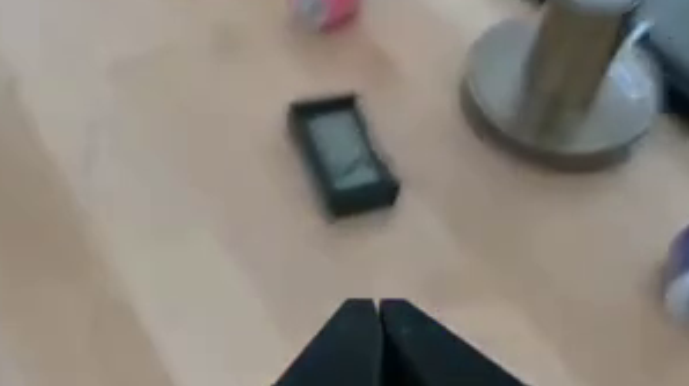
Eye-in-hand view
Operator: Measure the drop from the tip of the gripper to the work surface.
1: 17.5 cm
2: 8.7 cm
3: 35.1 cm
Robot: 1
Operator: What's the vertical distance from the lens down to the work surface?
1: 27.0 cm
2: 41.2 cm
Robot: 1
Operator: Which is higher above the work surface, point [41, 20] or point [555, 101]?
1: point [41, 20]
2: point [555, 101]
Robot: 2
